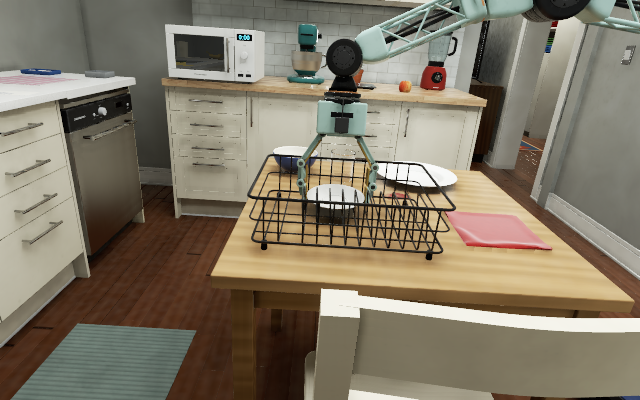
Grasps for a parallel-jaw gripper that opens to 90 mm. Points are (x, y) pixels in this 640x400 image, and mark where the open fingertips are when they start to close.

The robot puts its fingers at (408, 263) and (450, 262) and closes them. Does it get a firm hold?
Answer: No

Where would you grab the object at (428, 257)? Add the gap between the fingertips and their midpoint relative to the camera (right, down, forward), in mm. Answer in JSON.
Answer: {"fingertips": [[404, 256], [445, 256]], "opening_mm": 90, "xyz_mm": [221, 119, 819]}

